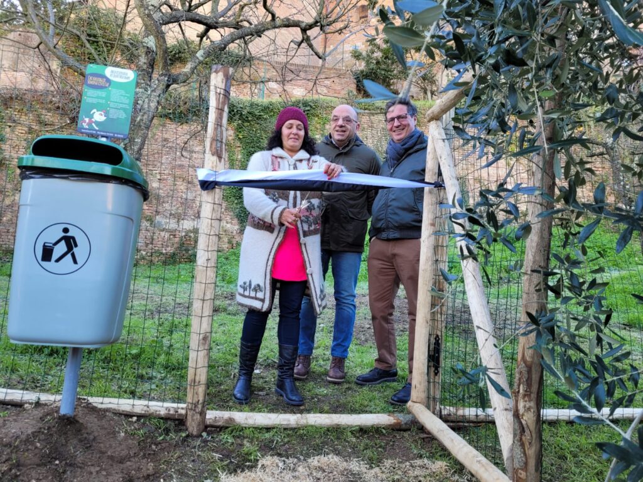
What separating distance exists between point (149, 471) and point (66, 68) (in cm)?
702

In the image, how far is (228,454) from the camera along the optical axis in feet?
7.99

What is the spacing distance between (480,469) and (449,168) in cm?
149

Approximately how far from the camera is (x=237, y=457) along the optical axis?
2422mm

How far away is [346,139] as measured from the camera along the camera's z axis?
365 centimetres

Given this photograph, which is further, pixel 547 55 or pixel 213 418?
pixel 213 418

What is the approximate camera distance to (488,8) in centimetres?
111

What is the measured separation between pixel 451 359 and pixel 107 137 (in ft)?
7.99

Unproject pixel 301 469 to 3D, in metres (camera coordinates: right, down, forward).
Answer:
(-0.10, 1.07, 2.33)

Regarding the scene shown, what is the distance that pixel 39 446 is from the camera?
2.16m

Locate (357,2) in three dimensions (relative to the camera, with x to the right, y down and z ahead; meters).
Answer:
(0.46, -3.05, 6.35)

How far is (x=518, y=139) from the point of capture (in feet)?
4.33

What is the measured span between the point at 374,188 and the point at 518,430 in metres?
1.49

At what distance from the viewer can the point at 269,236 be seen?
293 centimetres

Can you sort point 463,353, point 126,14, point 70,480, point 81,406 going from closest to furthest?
point 70,480
point 81,406
point 463,353
point 126,14

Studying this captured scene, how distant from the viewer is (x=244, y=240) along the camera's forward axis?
2967 millimetres

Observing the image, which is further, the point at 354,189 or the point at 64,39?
the point at 64,39

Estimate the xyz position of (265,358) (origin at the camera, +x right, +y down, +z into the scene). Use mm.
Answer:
(-458, 966, 4102)

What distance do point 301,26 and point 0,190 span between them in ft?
19.6

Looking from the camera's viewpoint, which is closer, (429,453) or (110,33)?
(429,453)

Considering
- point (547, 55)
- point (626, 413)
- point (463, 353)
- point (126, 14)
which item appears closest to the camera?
point (547, 55)

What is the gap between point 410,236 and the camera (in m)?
3.23

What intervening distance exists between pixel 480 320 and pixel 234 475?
1328mm
